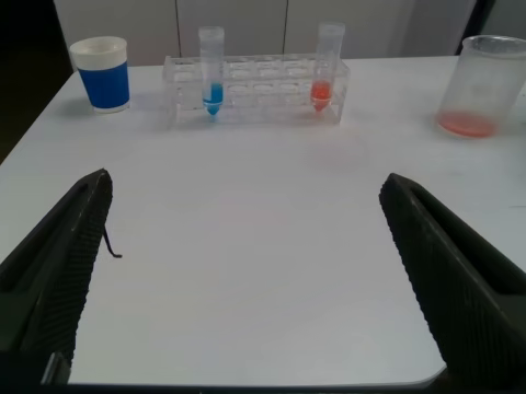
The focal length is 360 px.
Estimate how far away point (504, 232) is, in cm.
32.6
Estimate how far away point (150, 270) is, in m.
0.304
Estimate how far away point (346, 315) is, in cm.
26.8
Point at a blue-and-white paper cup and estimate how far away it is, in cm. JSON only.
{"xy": [107, 71], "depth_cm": 48.4}
